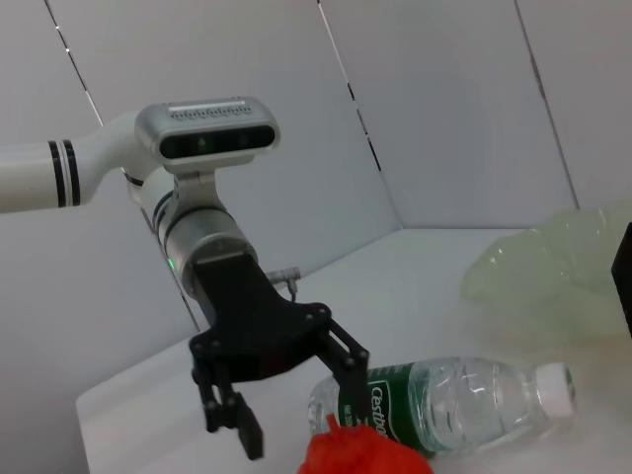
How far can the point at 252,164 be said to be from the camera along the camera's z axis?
972 mm

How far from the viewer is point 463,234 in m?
0.90

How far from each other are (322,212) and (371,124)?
0.562ft

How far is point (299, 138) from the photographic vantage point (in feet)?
3.28

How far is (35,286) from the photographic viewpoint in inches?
33.83

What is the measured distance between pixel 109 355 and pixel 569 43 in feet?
2.43

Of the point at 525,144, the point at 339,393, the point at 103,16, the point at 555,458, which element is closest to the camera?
the point at 555,458

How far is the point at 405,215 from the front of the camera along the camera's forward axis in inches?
41.17

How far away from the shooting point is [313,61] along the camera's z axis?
1001 mm

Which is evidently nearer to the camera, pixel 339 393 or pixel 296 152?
pixel 339 393

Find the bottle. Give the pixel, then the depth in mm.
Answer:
[464, 398], 398 mm

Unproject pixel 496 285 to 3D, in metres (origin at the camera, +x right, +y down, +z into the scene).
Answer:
(0.164, 0.045, 0.567)

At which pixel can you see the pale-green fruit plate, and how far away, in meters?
(553, 272), 0.576 meters

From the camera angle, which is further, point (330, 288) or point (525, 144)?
point (330, 288)

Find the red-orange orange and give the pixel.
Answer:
(362, 457)

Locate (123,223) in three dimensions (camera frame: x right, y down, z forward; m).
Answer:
(-0.298, -0.022, 0.901)

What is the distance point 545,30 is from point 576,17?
0.04 metres

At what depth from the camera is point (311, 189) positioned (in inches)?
39.99

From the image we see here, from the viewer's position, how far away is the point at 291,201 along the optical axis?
1.00 meters

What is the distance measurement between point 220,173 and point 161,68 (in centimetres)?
17.8
